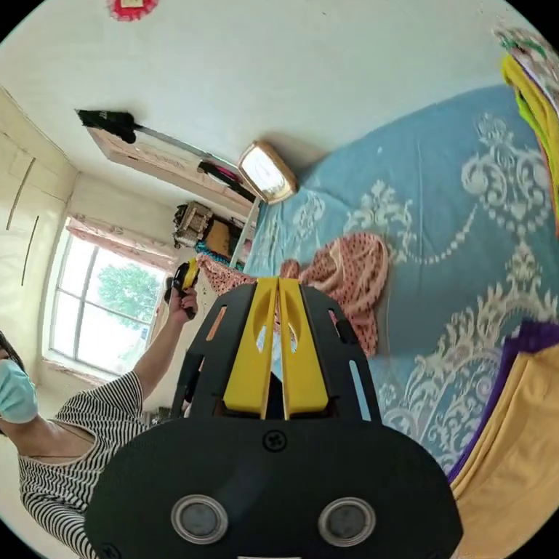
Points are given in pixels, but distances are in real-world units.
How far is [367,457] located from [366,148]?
981 mm

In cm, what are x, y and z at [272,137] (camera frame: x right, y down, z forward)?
(-3.8, -83.8, 104.1)

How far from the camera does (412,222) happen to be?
1.573 ft

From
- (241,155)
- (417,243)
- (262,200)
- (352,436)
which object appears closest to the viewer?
(352,436)

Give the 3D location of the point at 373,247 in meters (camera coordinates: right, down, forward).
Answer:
(0.282, -0.097, 0.573)

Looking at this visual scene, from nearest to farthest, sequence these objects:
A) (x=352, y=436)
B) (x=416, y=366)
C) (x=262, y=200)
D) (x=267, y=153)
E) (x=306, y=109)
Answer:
(x=352, y=436) < (x=416, y=366) < (x=306, y=109) < (x=267, y=153) < (x=262, y=200)

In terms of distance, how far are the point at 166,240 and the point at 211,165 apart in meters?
2.47

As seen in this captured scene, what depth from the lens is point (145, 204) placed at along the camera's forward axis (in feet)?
10.46

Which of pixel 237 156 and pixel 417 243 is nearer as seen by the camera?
pixel 417 243

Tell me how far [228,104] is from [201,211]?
2.12 meters

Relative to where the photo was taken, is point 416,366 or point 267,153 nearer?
point 416,366

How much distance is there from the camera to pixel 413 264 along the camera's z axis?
0.45 m

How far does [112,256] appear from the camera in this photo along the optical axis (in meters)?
3.18

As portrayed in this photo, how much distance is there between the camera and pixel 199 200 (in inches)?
104.94

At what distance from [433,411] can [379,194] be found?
64.0 cm

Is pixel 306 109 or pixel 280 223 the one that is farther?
pixel 280 223

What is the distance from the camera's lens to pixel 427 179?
455mm

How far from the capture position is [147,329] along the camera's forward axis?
3561 millimetres

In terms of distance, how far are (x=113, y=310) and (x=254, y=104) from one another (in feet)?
14.36

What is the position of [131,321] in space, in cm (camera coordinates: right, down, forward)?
(-301.7, 84.4, 344.7)

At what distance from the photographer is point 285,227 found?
118.4cm

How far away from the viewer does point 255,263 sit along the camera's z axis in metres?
1.41

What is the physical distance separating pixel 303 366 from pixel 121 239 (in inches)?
166.88
